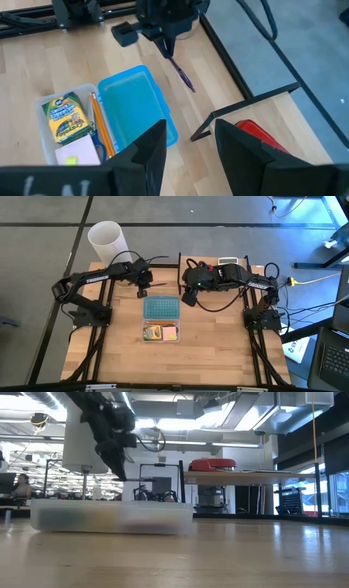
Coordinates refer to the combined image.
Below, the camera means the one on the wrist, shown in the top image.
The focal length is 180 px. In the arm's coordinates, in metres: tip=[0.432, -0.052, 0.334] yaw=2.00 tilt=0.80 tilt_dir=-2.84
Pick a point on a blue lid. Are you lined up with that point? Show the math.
Blue lid: at (133, 109)
Where the gripper would land if it went straight down: (158, 166)
Gap right in the picture ≈ -0.067 m
Gap up in the picture ≈ 0.133 m
Picture right, in the arm's axes = (cos(yaw), sin(yaw)) = (cos(2.00), sin(2.00)) = (-0.416, 0.909)
Picture up, in the arm's axes = (-sin(yaw), cos(yaw)) = (-0.909, -0.416)
Move = gap right * picture right + gap up * picture up = -0.067 * (-0.416, 0.909) + 0.133 * (-0.909, -0.416) = (-0.093, -0.116) m
Goal = tip + move = (0.432, -0.052) + (-0.093, -0.116) = (0.339, -0.168) m
Length of the move = sqrt((-0.093)^2 + (-0.116)^2) = 0.149 m
Lined up (within 0.02 m)? 0.149 >= 0.02, so no
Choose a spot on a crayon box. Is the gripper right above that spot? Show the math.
Crayon box: at (67, 117)
Where the gripper would land if it went straight down: (158, 166)
Gap right in the picture ≈ -0.205 m
Gap up in the picture ≈ 0.094 m
Picture right, in the arm's axes = (cos(yaw), sin(yaw)) = (cos(2.00), sin(2.00)) = (-0.416, 0.909)
Picture up, in the arm's axes = (-sin(yaw), cos(yaw)) = (-0.909, -0.416)
Move = gap right * picture right + gap up * picture up = -0.205 * (-0.416, 0.909) + 0.094 * (-0.909, -0.416) = (0.000, -0.225) m
Goal = tip + move = (0.432, -0.052) + (0.000, -0.225) = (0.432, -0.277) m
Length of the move = sqrt(0.000^2 + (-0.225)^2) = 0.225 m
Lined up (within 0.02 m)? 0.225 >= 0.02, so no
